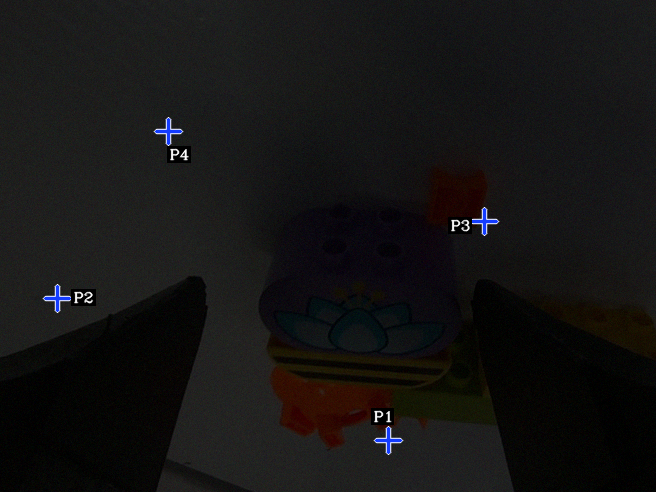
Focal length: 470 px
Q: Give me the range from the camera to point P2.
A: 21 cm
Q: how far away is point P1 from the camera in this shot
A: 26 cm
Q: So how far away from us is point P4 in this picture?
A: 15 cm
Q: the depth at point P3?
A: 15 cm
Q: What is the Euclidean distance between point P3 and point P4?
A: 11 cm
